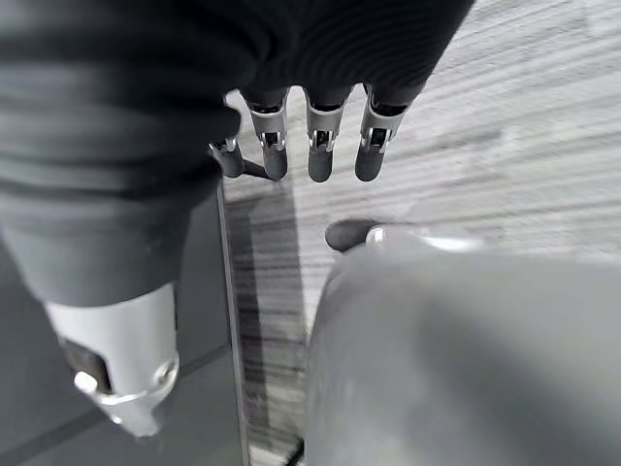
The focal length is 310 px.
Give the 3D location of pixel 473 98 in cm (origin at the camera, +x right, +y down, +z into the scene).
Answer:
(29.3, -24.6, 51.0)

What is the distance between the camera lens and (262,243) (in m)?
0.743

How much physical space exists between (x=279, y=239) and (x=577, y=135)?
1.780 feet

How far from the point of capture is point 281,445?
29.13 inches

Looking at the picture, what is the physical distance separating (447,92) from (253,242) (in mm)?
497

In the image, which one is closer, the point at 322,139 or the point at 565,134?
the point at 322,139

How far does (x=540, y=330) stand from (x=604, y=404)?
4.1 centimetres

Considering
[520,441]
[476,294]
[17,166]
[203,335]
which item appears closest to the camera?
[17,166]

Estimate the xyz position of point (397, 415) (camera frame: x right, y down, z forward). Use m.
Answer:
(0.044, 0.072, 0.132)

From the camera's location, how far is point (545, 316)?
16.5 centimetres

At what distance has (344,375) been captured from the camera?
0.162m

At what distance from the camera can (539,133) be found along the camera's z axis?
470 millimetres

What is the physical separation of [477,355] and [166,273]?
147mm

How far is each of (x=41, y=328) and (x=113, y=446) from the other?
0.153 m

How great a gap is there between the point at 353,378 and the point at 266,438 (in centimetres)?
73.6

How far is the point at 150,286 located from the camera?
66 mm

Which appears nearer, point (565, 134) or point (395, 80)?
point (395, 80)

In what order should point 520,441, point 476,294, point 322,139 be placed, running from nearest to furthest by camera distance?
point 520,441 → point 322,139 → point 476,294

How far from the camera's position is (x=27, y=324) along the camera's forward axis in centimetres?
28.0

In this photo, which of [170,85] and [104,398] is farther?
[104,398]

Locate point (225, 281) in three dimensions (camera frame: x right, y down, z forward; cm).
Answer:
(-11.4, 5.4, 49.9)

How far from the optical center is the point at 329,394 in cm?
16.1

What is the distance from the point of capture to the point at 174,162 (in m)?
0.058
